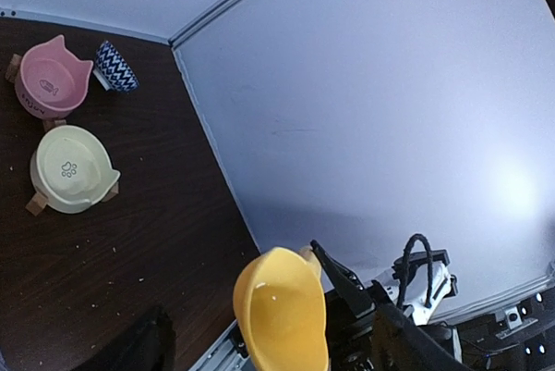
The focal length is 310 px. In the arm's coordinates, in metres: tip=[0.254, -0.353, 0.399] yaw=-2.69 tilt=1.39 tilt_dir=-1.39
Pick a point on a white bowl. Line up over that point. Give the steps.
White bowl: at (72, 171)
Where the gripper would land: (13, 337)
Offset right in the picture: about -0.025 m (measured parallel to the ground, though from here the point appears right of the landing spot)
Offset up in the picture: about 0.252 m
Picture right, in the arm's axes = (cos(yaw), sin(yaw)) = (cos(-2.69), sin(-2.69)) = (-0.900, -0.436)
Picture up, in the arm's axes = (-sin(yaw), cos(yaw)) = (0.436, -0.900)
Move = offset right * picture right + offset up * picture up = -0.025 * (-0.900, -0.436) + 0.252 * (0.436, -0.900) = (0.132, -0.216) m
New position = tip + move = (0.254, -0.353) + (0.132, -0.216) = (0.386, -0.569) m
Distance to move = sqrt(0.132^2 + (-0.216)^2) = 0.253 m
Already lined up (within 0.02 m)? 0.253 >= 0.02, so no
